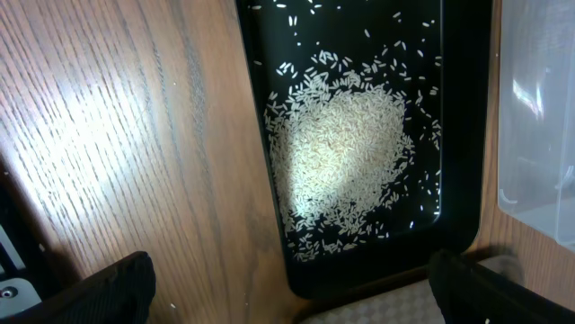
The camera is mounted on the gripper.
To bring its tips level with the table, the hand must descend 0.159 m.
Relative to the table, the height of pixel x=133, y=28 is 0.000 m.
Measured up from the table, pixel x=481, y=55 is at 0.031 m.
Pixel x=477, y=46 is 0.027 m above the table.
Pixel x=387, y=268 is 0.015 m above the table.
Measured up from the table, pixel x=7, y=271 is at 0.023 m.
